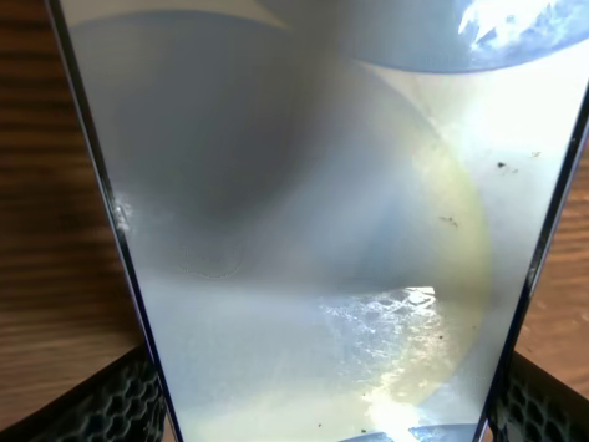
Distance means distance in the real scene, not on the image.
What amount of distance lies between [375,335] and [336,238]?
23mm

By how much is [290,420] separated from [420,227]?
56mm

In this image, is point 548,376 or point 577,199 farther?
point 577,199

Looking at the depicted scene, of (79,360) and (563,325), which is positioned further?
(563,325)

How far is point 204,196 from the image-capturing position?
68 millimetres

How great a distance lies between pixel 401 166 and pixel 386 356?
0.041 meters

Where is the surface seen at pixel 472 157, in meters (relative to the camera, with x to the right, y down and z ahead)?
(0.028, -0.010, 0.061)

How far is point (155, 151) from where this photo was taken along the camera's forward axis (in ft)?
0.213

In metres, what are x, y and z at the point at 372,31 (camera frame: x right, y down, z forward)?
(0.011, -0.026, 0.054)

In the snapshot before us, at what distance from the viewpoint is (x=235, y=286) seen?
7.6 cm

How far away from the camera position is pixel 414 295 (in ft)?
0.242

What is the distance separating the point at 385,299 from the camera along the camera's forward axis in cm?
7.5

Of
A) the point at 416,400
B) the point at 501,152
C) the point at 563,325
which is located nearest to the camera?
the point at 501,152

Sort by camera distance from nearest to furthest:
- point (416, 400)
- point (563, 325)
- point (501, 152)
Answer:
1. point (501, 152)
2. point (416, 400)
3. point (563, 325)

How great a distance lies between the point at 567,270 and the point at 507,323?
51mm

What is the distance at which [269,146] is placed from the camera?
63 mm

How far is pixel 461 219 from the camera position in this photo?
0.066 m

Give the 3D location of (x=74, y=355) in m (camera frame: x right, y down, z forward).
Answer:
(-0.052, 0.032, 0.100)

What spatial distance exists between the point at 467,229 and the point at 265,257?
3.5 cm

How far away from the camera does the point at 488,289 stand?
0.236 feet

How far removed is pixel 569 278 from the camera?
11.1cm

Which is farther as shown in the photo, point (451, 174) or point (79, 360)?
point (79, 360)

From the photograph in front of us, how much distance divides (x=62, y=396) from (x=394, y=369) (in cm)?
6.0
